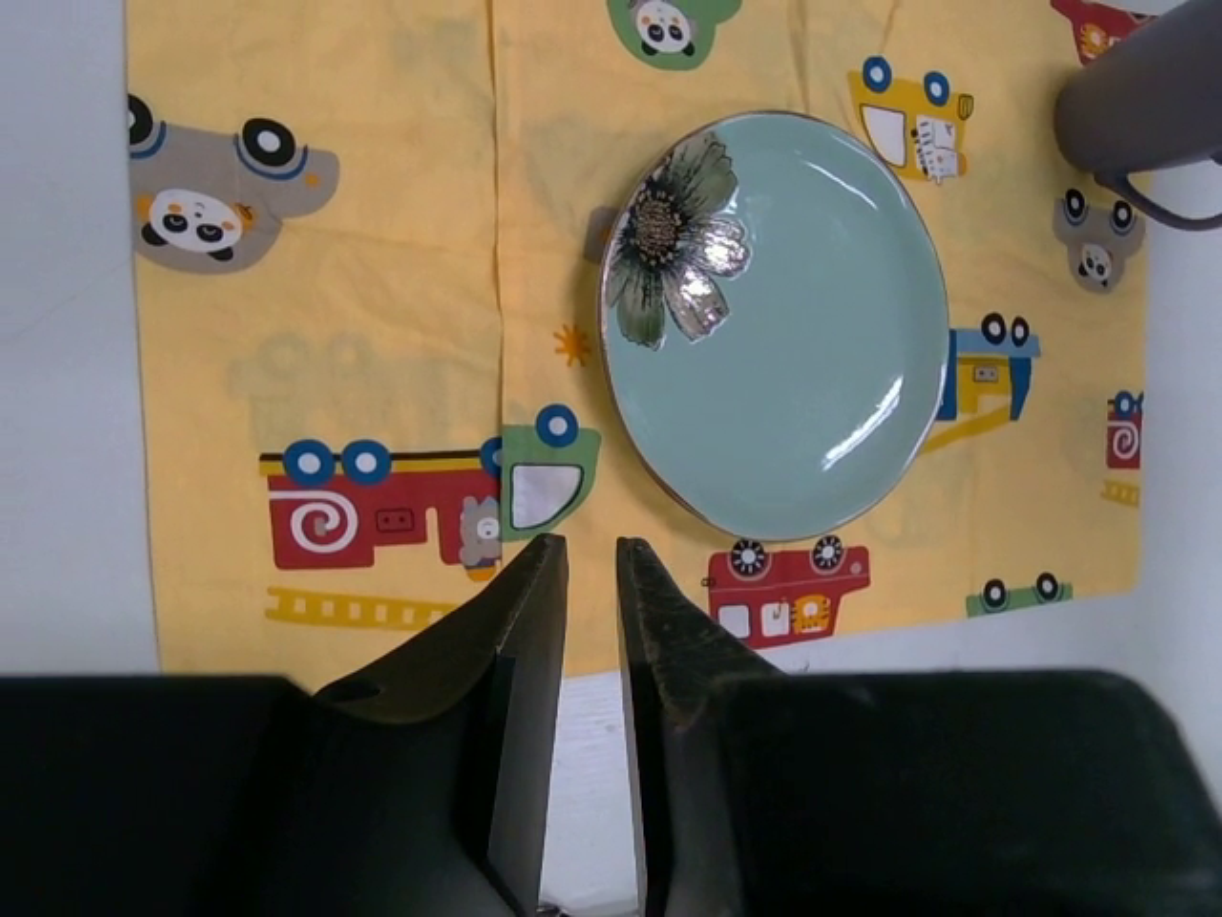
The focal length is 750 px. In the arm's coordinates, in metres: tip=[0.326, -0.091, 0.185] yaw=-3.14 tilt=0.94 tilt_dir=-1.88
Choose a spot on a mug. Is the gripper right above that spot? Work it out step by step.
Mug: at (1138, 109)
Going straight down, the gripper lands at: (438, 504)
Offset right in the image ~ 0.359 m
Offset up in the image ~ 0.204 m
Image right, in the arm's axes = (cos(yaw), sin(yaw)) = (cos(-3.14), sin(-3.14)) = (-1.000, -0.002)
Image up, in the arm's axes = (-sin(yaw), cos(yaw)) = (0.002, -1.000)
Move = offset right * image right + offset up * image up = 0.359 * (-1.000, -0.002) + 0.204 * (0.002, -1.000) = (-0.359, -0.205) m
New position = tip + move = (0.326, -0.091) + (-0.359, -0.205) = (-0.033, -0.296) m
Length of the move = sqrt((-0.359)**2 + (-0.205)**2) = 0.413 m
Lined up (within 0.02 m)? 0.413 >= 0.02, so no
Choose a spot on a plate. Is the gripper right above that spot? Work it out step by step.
Plate: at (774, 325)
Going straight down, the gripper lands at: (438, 504)
Offset right in the image ~ 0.159 m
Offset up in the image ~ 0.083 m
Image right, in the arm's axes = (cos(yaw), sin(yaw)) = (cos(-3.14), sin(-3.14)) = (-1.000, -0.002)
Image up, in the arm's axes = (-sin(yaw), cos(yaw)) = (0.002, -1.000)
Move = offset right * image right + offset up * image up = 0.159 * (-1.000, -0.002) + 0.083 * (0.002, -1.000) = (-0.159, -0.083) m
New position = tip + move = (0.326, -0.091) + (-0.159, -0.083) = (0.167, -0.174) m
Length of the move = sqrt((-0.159)**2 + (-0.083)**2) = 0.179 m
Lined up (within 0.02 m)? 0.179 >= 0.02, so no
